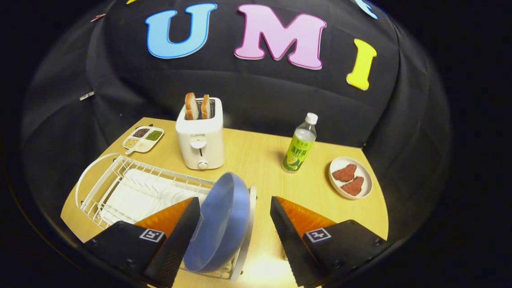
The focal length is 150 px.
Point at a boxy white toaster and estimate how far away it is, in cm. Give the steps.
Position in the image: (200, 136)
Edge pixels: (176, 134), (223, 132)
Size in pixels = sqrt((223 - 176)**2 + (134 - 132)**2) = 47 px
Real size ~ 11.2 cm
Depth = focal length * real size / size in pixels = 150 * 11.2 / 47 = 35.7 cm
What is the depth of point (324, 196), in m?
0.356
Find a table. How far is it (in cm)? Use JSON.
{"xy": [257, 152], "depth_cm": 50.3}
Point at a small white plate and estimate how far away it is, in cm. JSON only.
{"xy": [351, 178], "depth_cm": 38.5}
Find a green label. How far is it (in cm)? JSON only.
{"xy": [300, 145], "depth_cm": 35.7}
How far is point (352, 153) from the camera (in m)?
0.517
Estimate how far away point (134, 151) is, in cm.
44.6
